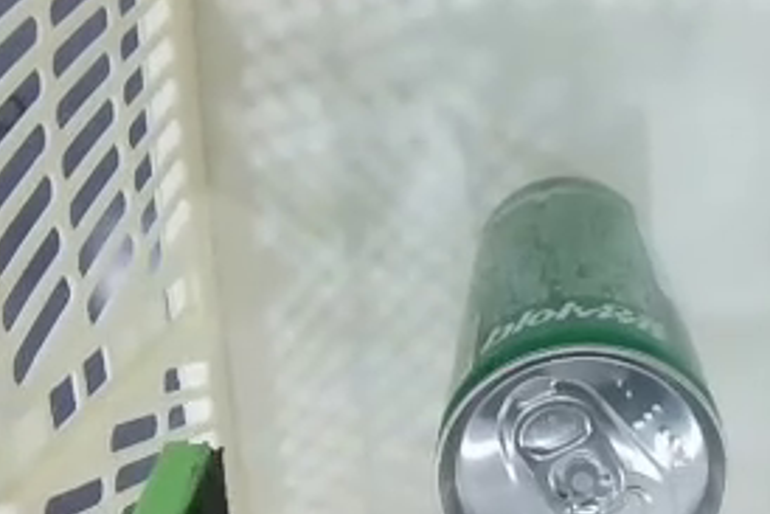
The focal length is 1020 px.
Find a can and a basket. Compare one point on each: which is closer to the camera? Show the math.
Can: pixel (580, 433), depth ≈ 16.9 cm
Basket: pixel (91, 12), depth ≈ 23.3 cm
Depths: 16.9 < 23.3
Closer to the camera: can
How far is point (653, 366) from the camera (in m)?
0.167
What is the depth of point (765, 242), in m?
0.289
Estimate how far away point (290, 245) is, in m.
0.305
